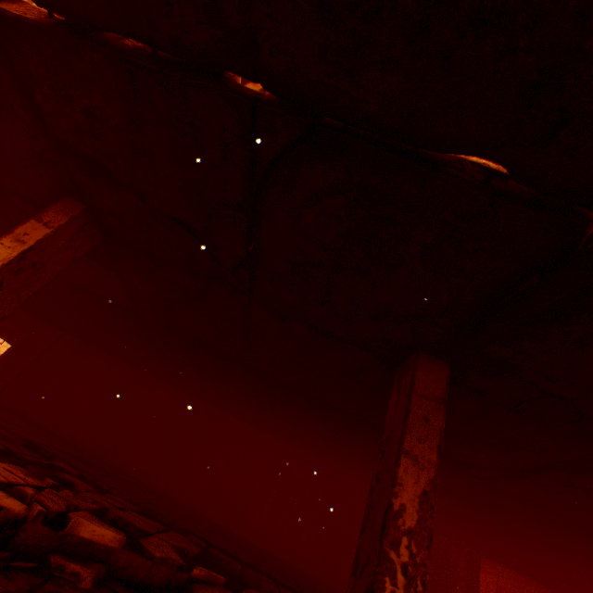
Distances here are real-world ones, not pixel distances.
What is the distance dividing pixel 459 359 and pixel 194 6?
12.9 feet

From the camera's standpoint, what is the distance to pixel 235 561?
4.14 metres

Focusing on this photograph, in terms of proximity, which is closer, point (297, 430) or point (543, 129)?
point (543, 129)

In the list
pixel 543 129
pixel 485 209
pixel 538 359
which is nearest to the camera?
pixel 543 129

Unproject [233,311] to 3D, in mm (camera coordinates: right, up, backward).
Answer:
(-1001, -241, -4676)

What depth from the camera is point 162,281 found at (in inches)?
187

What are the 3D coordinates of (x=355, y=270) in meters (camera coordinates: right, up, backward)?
(0.60, 0.27, -3.02)

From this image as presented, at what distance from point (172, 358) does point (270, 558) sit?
500cm

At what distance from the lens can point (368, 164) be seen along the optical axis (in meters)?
2.18

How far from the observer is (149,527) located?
338 cm

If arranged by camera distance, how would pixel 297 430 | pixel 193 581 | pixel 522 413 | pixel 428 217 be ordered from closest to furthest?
pixel 428 217, pixel 193 581, pixel 522 413, pixel 297 430

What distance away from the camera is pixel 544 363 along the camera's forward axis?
8.32 feet

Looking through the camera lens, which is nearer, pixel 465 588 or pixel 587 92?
pixel 587 92

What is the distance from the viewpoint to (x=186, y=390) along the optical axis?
9984 mm

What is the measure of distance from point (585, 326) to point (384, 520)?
213 centimetres

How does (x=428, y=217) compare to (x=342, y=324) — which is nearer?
(x=428, y=217)

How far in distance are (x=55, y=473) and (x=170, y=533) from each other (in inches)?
69.9

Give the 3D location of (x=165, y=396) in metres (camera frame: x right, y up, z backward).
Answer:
(-4.45, -3.38, -10.05)

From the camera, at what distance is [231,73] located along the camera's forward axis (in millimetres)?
2104

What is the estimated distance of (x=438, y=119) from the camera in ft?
5.73

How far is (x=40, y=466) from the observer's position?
4.00 meters

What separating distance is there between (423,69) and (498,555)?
12755 millimetres

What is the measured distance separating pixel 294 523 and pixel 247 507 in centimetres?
142
